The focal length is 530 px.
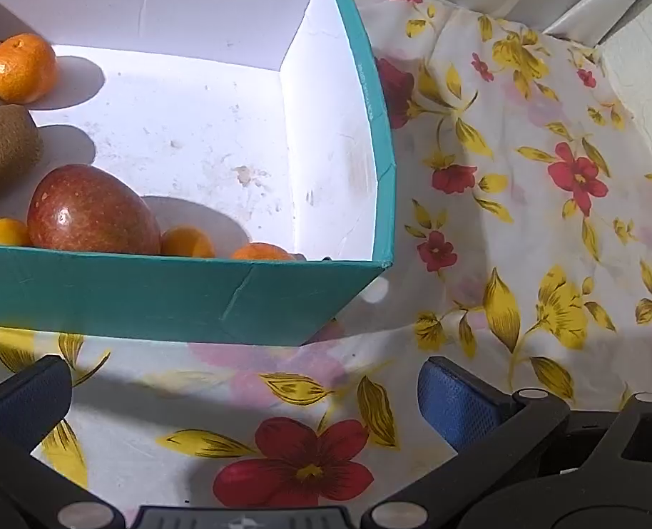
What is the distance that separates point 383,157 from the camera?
0.23 m

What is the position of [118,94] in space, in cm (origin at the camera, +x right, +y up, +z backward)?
(-13.2, 11.0, -31.2)

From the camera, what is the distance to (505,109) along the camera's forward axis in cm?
44.0

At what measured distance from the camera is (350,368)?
11.66 inches

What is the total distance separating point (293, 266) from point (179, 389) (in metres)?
0.12

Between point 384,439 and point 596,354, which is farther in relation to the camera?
point 596,354

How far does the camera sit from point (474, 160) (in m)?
0.40

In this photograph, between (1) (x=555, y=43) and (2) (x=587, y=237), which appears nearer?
(2) (x=587, y=237)

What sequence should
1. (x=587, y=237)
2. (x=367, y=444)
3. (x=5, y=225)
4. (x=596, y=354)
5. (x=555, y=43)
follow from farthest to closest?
(x=555, y=43), (x=587, y=237), (x=596, y=354), (x=367, y=444), (x=5, y=225)

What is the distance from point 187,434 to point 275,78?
248mm

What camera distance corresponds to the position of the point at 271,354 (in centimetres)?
28.3

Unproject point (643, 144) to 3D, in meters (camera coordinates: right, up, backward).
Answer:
(0.352, 0.122, -0.497)

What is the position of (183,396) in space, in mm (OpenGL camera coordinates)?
(-71, -68, -258)

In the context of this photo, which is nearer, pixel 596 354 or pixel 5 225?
pixel 5 225

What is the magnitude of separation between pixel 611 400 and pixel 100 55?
1.482 feet

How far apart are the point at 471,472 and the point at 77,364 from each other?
0.23m

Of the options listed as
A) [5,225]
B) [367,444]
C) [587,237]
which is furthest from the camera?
[587,237]

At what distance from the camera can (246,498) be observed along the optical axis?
249mm

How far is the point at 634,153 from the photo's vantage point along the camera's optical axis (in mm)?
492

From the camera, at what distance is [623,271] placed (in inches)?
16.61

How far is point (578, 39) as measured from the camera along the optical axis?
0.55m

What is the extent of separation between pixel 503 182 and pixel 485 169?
1.9 centimetres

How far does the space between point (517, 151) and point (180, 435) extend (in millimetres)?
342
